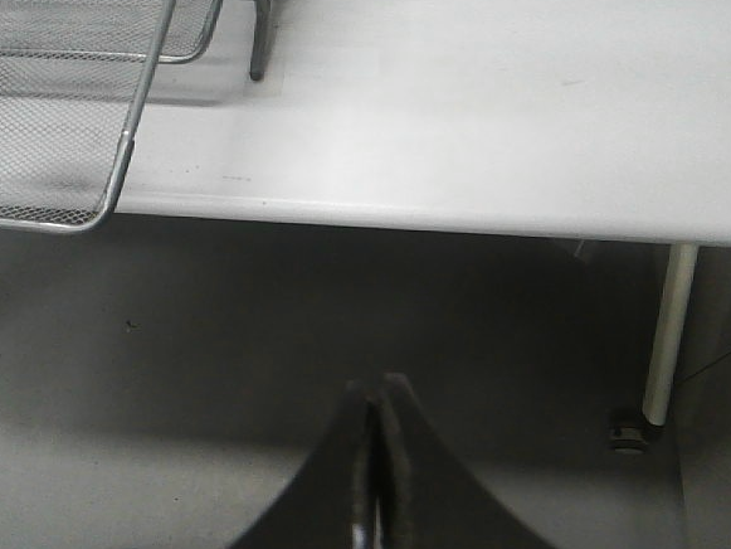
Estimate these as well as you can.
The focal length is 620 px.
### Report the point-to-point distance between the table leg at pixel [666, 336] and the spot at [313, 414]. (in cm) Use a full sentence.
The real-world distance between the table leg at pixel [666, 336] and the spot at [313, 414] is approximately 56.7cm.

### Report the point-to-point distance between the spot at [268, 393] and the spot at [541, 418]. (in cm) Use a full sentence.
The real-world distance between the spot at [268, 393] and the spot at [541, 418] is approximately 46.4cm.

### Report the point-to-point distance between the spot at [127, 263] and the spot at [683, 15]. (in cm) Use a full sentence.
The real-world distance between the spot at [127, 263] and the spot at [683, 15] is approximately 101.5cm.

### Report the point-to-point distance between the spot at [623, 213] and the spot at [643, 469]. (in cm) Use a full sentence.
The real-world distance between the spot at [623, 213] and the spot at [643, 469] is approximately 71.3cm.

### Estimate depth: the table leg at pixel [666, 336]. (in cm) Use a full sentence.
In this image, the depth of the table leg at pixel [666, 336] is roughly 80.5cm.

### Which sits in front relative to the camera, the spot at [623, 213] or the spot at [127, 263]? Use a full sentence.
Checking the spot at [623, 213] against the spot at [127, 263], the one with less depth is the spot at [623, 213].

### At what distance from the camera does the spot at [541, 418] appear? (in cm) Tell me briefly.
The depth of the spot at [541, 418] is 103.4cm.

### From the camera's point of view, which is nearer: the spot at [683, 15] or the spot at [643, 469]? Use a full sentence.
Checking the spot at [683, 15] against the spot at [643, 469], the one with less depth is the spot at [683, 15].

